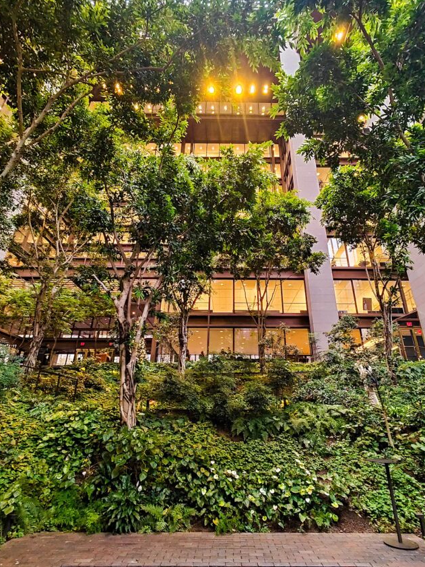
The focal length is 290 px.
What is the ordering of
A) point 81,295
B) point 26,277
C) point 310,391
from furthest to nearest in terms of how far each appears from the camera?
point 26,277 > point 81,295 > point 310,391

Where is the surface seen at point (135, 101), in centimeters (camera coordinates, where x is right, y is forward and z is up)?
(-199, 783, 474)

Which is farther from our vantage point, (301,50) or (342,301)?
(342,301)

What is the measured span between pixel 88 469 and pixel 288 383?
7.23 meters

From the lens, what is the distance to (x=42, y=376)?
12077 millimetres

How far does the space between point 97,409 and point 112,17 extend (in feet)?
31.2

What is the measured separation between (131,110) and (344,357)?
12144 mm

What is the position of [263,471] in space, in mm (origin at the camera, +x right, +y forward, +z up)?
(1217, 6804, -4473)

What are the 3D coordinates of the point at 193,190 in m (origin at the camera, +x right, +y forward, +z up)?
(-0.54, 8.98, 2.80)

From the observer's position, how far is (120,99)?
7.86m

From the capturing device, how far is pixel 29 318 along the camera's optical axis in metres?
16.4

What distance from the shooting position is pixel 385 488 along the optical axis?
6.50 m

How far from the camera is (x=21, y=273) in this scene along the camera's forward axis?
75.1 feet

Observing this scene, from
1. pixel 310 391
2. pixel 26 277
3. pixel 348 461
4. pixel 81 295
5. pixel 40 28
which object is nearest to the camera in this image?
pixel 40 28

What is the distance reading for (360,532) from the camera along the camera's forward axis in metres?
5.68

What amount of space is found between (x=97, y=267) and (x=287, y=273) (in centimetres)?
1822

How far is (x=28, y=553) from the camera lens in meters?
4.84

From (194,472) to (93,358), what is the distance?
38.0 ft

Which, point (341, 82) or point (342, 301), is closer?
point (341, 82)

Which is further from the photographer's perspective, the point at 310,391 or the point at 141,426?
the point at 310,391

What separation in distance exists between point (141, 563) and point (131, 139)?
1000 cm

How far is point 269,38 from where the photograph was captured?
243 inches

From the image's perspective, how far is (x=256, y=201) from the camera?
12.7 meters
